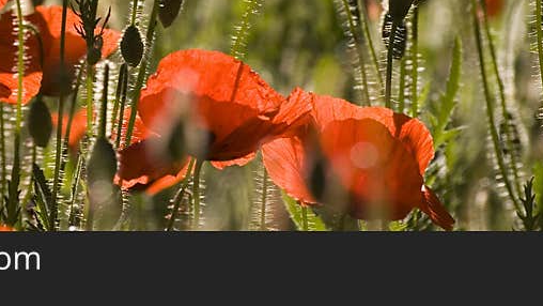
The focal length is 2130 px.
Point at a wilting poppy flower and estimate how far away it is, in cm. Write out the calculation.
Position in the image: (357, 163)
Endpoints: (263, 146), (451, 216)
Span in pixels = sqrt((451 - 263)**2 + (216 - 146)**2) = 201 px
Actual span ~ 5.8 cm
Depth = focal length * actual span / span in pixels = 2130 * 5.8 / 201 = 61.5 cm
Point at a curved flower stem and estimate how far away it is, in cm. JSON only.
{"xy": [64, 1], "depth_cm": 63.2}
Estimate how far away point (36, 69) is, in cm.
68.3
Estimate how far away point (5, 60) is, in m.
0.676
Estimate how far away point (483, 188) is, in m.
0.756
